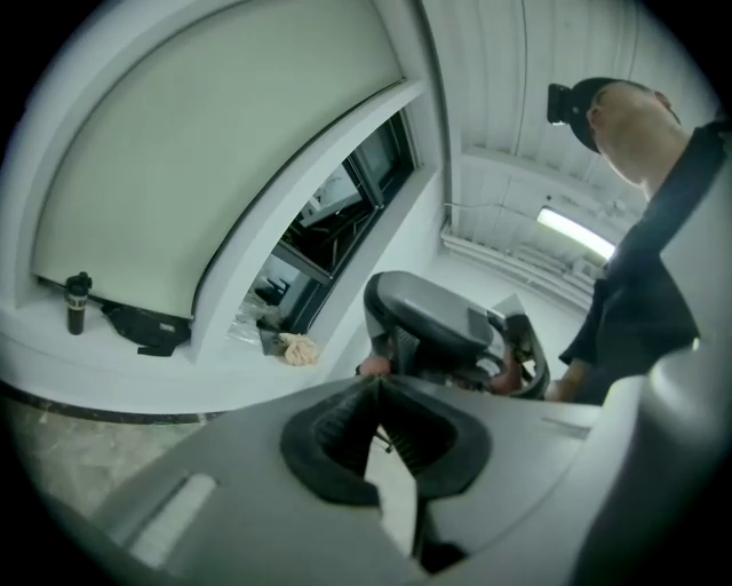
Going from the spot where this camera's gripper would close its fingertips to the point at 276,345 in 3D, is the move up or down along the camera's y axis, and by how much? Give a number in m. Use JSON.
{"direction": "down", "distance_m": 0.288}

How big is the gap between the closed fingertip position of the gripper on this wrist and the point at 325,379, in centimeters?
158.1

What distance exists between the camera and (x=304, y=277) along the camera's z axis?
143.5cm

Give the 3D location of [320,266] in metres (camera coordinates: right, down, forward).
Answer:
(-0.417, -0.199, 1.368)

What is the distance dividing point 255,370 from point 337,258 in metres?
0.963

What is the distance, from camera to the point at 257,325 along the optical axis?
1008 mm

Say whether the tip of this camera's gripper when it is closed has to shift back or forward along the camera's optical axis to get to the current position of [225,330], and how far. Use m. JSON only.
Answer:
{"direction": "forward", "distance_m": 0.450}

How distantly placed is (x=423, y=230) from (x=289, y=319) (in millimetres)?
1564

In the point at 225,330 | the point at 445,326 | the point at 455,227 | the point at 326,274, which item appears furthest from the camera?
the point at 455,227

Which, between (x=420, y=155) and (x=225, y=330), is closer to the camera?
(x=225, y=330)

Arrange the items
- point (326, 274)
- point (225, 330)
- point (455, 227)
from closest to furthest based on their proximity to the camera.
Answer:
point (225, 330), point (326, 274), point (455, 227)

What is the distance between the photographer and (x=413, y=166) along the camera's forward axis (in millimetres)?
1420

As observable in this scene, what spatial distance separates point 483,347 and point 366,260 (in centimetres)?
122.9

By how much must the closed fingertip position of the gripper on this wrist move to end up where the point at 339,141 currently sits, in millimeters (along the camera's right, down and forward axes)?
(-145, -683, 475)

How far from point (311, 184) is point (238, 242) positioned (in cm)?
37.4

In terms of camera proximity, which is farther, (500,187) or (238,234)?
(500,187)

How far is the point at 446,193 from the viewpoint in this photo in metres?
1.774

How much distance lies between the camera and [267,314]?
3.923 ft

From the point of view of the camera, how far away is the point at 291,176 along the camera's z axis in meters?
0.591

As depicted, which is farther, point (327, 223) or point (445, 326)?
point (327, 223)

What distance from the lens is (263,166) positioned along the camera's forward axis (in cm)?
55.1

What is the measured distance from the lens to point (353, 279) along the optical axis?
127.2 centimetres

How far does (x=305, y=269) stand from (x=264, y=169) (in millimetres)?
666

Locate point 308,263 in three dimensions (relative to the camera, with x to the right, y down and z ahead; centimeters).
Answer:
(-42.7, -17.9, 111.1)

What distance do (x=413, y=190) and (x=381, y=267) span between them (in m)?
0.750

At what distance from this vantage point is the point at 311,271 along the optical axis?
3.824ft

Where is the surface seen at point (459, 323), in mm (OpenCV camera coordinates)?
(49, 18, 89)
